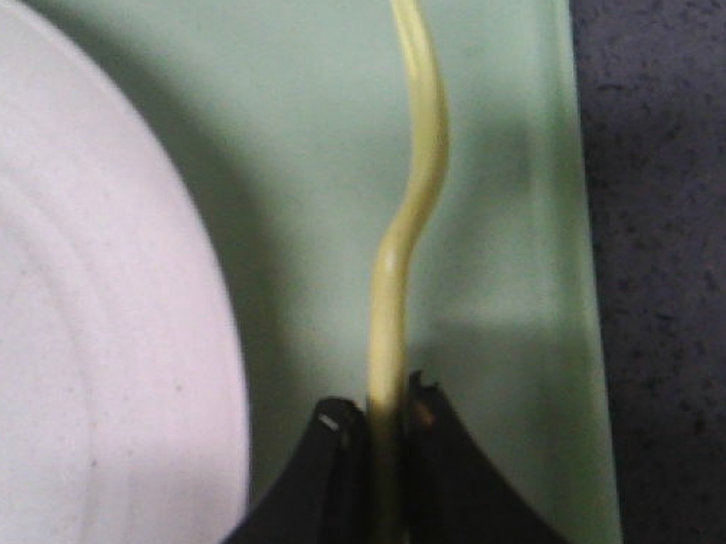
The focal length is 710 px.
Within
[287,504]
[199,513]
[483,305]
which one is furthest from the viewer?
[483,305]

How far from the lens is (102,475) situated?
152 mm

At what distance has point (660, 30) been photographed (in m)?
0.174

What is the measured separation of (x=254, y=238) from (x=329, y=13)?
5.9 cm

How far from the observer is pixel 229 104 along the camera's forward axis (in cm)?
16.9

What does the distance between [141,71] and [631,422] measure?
0.457 ft

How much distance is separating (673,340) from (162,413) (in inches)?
4.44

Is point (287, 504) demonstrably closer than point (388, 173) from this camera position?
Yes

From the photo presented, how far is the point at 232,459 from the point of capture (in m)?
0.131

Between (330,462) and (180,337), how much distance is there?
0.064m

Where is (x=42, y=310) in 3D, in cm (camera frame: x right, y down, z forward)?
(-7.1, 0.8, 15.9)

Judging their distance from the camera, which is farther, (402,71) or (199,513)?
(402,71)

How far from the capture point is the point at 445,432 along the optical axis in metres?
0.097

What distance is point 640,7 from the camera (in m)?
0.175

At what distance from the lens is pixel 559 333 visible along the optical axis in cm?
15.6

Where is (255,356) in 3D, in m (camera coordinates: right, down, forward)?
(-0.024, 0.019, 0.159)

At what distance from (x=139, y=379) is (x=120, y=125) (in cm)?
5.3

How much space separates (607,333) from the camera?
0.526 feet

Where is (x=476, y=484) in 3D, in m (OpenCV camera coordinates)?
(0.013, 0.025, 0.085)

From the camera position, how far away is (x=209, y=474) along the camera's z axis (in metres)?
0.137

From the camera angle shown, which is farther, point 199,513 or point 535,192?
point 535,192

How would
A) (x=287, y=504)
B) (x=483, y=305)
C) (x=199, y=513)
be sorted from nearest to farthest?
1. (x=287, y=504)
2. (x=199, y=513)
3. (x=483, y=305)
